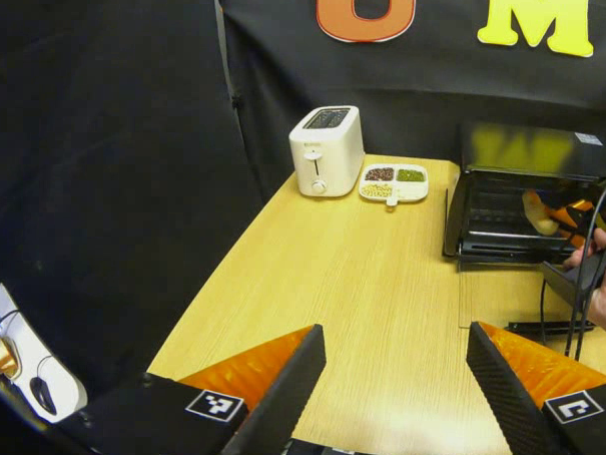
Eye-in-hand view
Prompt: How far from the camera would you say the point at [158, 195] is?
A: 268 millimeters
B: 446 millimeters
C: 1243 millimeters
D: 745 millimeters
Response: D

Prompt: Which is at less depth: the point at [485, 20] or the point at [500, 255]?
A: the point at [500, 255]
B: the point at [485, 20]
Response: A

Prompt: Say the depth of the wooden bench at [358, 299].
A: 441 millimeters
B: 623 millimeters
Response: A

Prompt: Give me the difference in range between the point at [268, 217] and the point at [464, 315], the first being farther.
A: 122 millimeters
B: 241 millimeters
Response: B

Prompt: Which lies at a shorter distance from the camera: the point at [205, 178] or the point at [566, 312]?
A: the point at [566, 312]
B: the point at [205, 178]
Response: A

